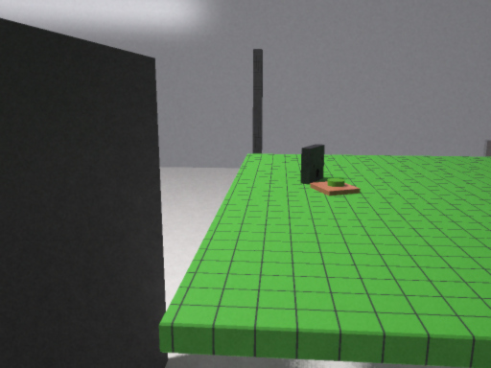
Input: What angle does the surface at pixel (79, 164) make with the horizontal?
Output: 90 degrees
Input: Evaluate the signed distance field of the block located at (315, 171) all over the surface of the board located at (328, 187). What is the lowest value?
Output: 2.6 cm
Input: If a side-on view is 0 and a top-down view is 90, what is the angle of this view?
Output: 12 degrees
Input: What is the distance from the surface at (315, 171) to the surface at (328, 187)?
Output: 9.7 cm
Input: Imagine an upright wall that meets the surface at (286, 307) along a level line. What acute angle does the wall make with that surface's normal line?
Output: 0 degrees
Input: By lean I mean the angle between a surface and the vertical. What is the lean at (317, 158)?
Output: 0 degrees
